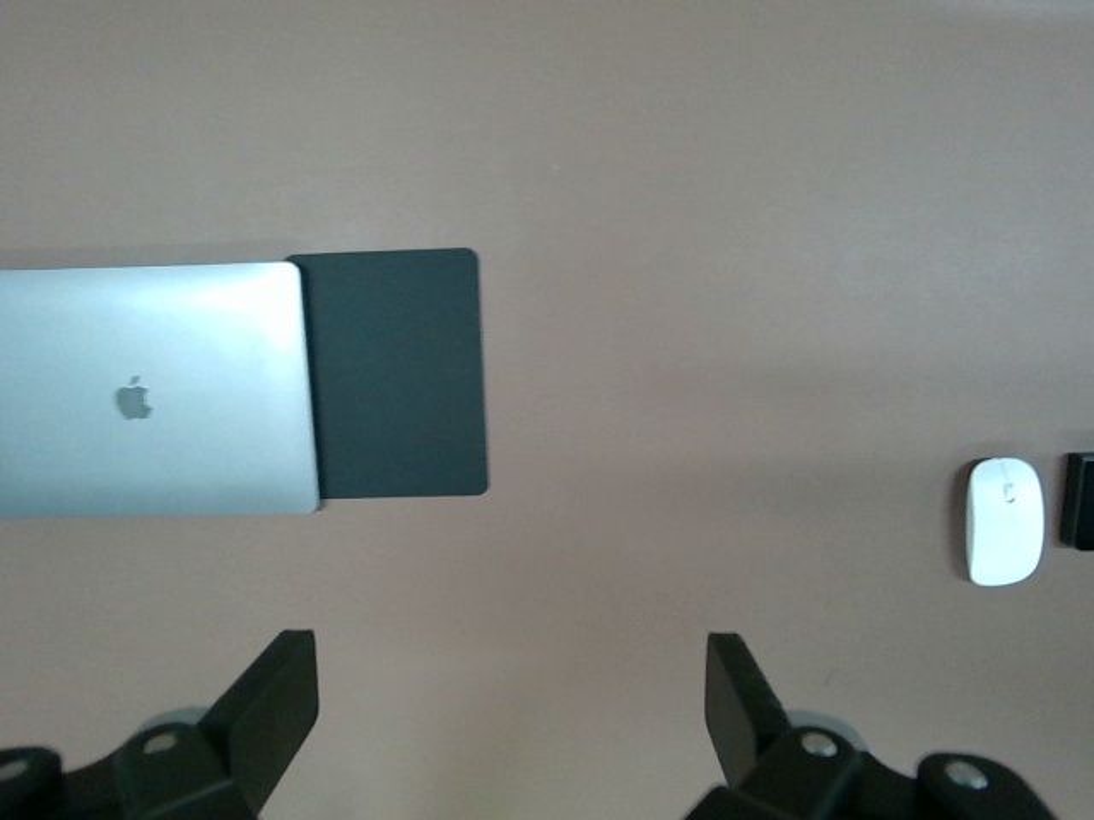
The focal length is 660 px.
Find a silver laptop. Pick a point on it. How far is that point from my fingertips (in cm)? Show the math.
Where the fingertips would meet: pixel (510, 667), depth: about 16.4 cm
Silver laptop: pixel (158, 393), depth: about 55.1 cm
Forward = object depth - fingertip depth = 55.1 - 16.4 = 38.7 cm
Right of the fingertips: about -32.0 cm
Down from the fingertips: about -8.2 cm
Total distance = sqrt(forward^2 + right^2 + down^2) = sqrt(38.7^2 + (-32.0)^2 + (-8.2)^2) = 50.9 cm
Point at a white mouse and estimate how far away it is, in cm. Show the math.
Position in the image: (1004, 511)
Edges: (1005, 458), (1005, 583)
Apparent size = 583 - 458 = 125 px
Actual size: about 10.7 cm
Distance = focal length * actual size / apparent size = 660 * 10.7 / 125 = 56.5 cm
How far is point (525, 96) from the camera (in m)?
0.519
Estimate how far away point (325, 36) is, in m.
0.514
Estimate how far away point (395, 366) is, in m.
0.553
